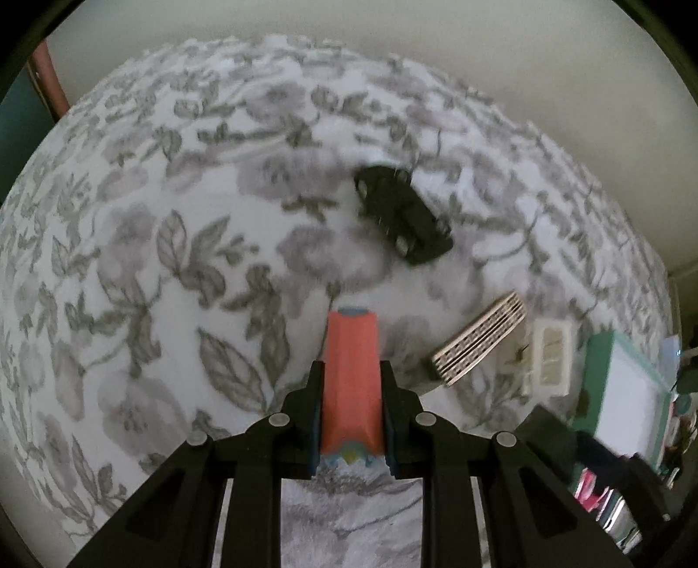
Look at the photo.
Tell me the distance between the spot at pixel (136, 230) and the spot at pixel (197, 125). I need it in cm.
11.7

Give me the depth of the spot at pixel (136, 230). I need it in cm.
14.9

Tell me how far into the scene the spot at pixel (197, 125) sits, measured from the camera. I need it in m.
0.190

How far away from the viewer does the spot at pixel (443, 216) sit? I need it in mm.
182

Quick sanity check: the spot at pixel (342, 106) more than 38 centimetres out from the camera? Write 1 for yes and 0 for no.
0

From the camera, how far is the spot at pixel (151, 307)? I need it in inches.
5.3

